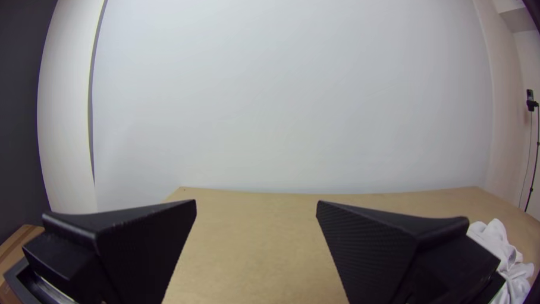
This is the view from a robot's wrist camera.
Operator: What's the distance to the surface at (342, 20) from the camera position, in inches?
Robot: 20.1
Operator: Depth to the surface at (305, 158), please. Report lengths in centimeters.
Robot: 57.4
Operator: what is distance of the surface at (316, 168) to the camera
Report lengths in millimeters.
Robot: 579
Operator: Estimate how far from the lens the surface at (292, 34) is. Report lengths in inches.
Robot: 20.4
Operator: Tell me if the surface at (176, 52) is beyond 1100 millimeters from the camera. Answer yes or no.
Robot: No
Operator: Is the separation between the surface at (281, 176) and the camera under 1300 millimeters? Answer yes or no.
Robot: Yes
